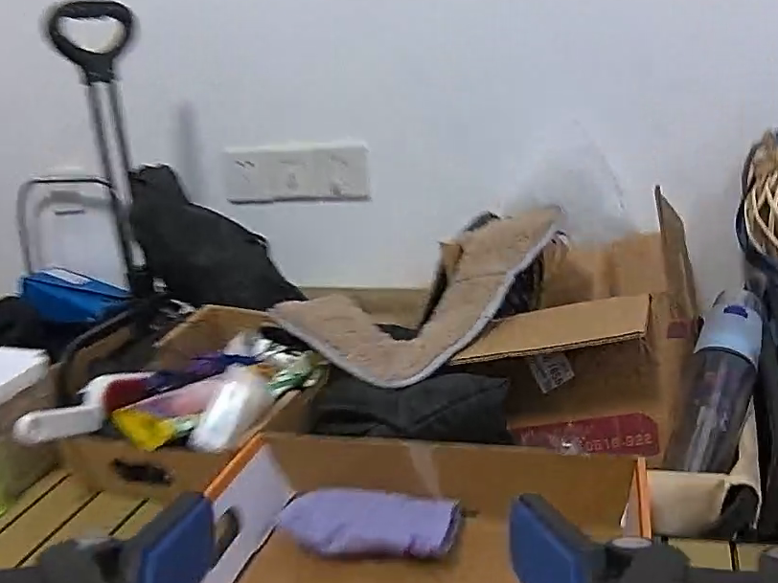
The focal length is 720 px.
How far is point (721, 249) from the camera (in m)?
0.950
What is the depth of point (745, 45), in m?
0.829
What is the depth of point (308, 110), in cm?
108.9
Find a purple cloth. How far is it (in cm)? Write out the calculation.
Location: (338, 519)
Edge pixels: (278, 521), (458, 525)
Apparent span = sqrt((458 - 278)**2 + (525 - 521)**2) = 180 px
Physical span ~ 13.9 cm
Distance = focal length * physical span / apparent span = 720 * 13.9 / 180 = 55.6 cm
